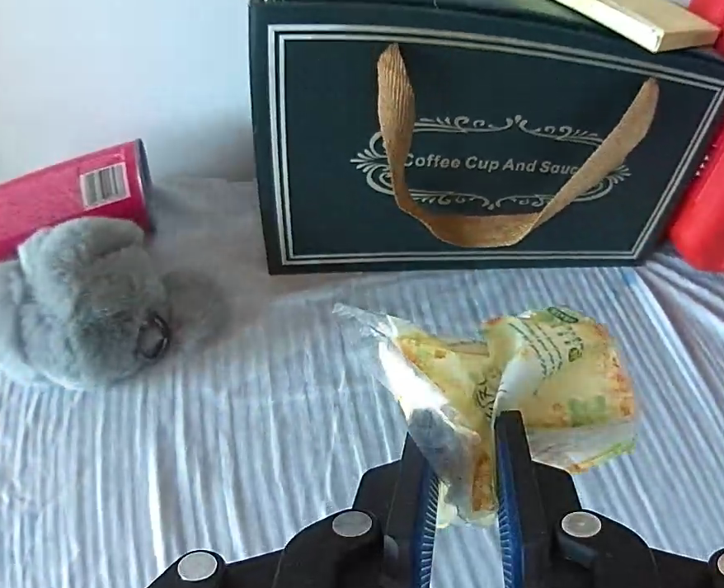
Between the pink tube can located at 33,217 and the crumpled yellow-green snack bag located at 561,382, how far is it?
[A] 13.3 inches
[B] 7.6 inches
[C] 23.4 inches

A

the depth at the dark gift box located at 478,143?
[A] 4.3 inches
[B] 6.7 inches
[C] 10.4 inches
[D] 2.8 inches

C

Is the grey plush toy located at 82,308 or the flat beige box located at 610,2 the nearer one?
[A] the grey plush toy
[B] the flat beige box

B

